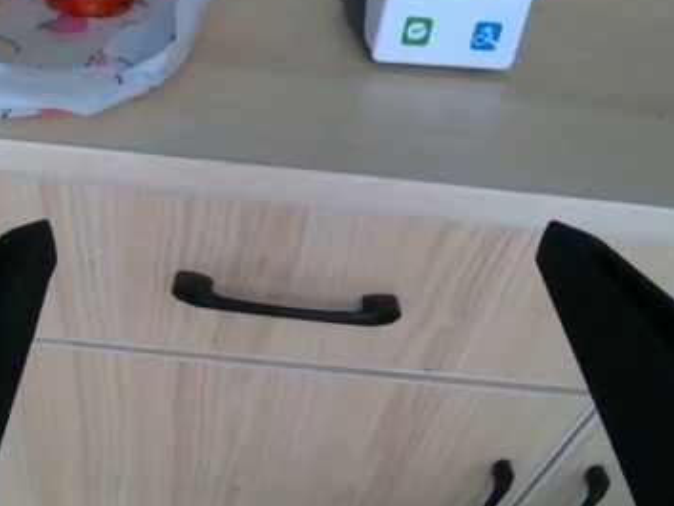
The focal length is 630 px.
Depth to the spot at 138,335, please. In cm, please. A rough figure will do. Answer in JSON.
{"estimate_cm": 38}
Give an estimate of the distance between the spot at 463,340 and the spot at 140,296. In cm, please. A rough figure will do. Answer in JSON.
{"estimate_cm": 19}
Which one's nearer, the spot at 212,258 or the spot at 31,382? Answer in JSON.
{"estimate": "spot at 212,258"}
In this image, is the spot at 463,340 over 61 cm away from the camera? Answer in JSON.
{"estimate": false}
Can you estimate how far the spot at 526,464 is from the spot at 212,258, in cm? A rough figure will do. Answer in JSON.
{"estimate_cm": 30}
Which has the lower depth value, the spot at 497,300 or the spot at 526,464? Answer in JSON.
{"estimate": "spot at 497,300"}
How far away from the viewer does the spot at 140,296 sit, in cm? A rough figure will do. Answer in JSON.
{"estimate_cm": 36}
